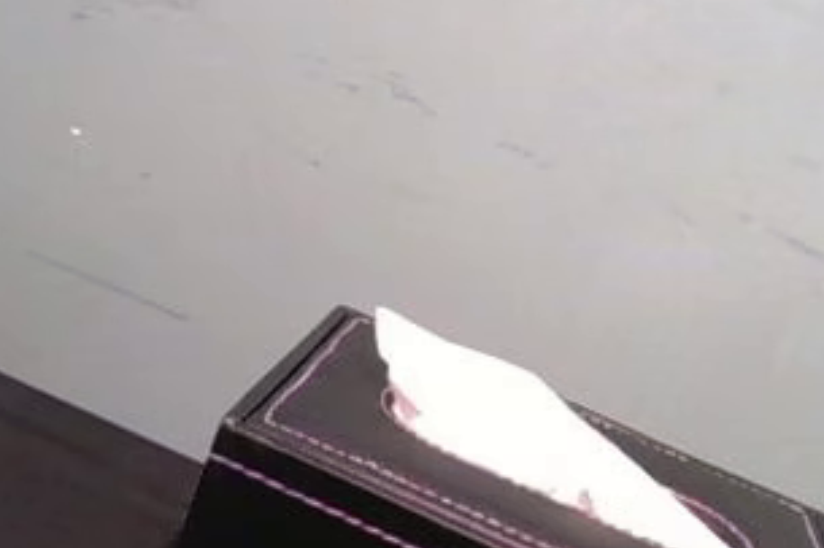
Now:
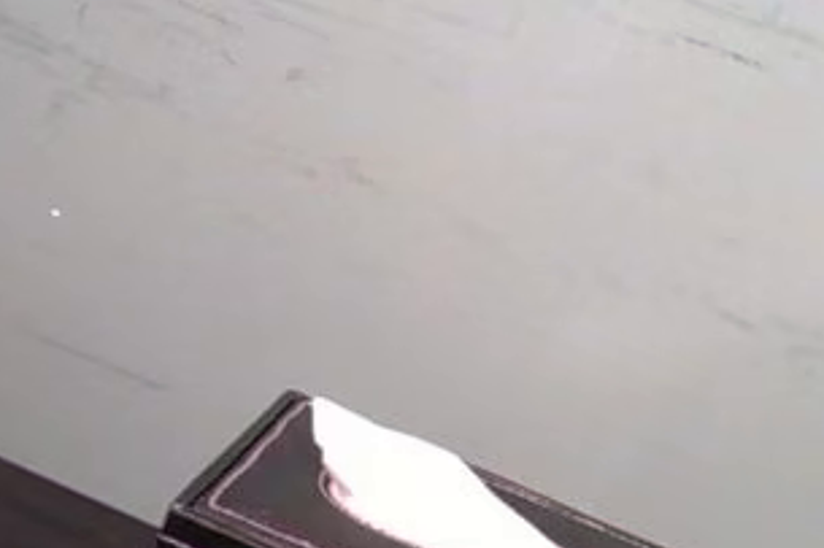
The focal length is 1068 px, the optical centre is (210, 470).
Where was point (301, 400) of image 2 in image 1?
[353, 316]
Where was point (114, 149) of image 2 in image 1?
[140, 62]
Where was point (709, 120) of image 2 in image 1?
[785, 28]
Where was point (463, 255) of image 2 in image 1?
[511, 176]
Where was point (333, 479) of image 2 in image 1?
[398, 397]
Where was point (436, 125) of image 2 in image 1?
[487, 35]
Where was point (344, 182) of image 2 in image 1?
[386, 97]
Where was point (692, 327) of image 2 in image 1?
[756, 256]
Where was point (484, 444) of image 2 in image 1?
hidden
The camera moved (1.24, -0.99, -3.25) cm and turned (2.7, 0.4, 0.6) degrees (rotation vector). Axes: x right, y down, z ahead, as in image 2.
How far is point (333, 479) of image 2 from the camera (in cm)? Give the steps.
Match in image 1: (398, 397)
Lens distortion: small
Corrected for the turn = (398, 397) rotated by (-2.7, -0.4, -0.6) degrees = (389, 446)
Parallax in x = 389 - 333 = 56 px
Pixels from centre = 389 - 210 = 179 px
Depth = (focal length * move right - pixels from centre * move ahead) / parallax = (1068 * 1.24 - 179 * (-3.25)) / 56 = (1324.32 - (-581.75)) / 56 = 1906.07 / 56 = 34.0 cm
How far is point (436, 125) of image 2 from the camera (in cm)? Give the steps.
Match in image 1: (487, 35)
Lens distortion: small
Corrected for the turn = (487, 35) rotated by (-2.7, -0.4, -0.6) degrees = (470, 91)
Parallax in x = 470 - 436 = 34 px
Pixels from centre = 470 - 210 = 260 px
Depth = (focal length * move right - pixels from centre * move ahead) / parallax = (1068 * 1.24 - 260 * (-3.25)) / 34 = (1324.32 - (-845)) / 34 = 2169.32 / 34 = 63.8 cm
